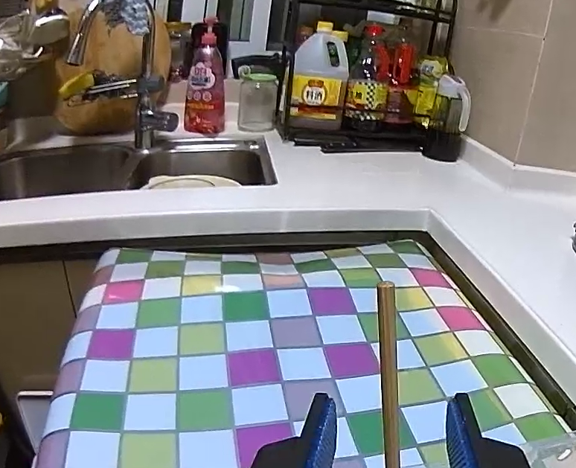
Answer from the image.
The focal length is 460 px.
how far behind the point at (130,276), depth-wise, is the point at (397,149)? 48.6 centimetres
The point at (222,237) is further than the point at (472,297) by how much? 9.3 centimetres
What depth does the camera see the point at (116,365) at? 43.0 centimetres
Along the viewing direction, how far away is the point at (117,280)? 56.7 centimetres
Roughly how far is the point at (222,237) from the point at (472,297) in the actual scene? 37.1 centimetres
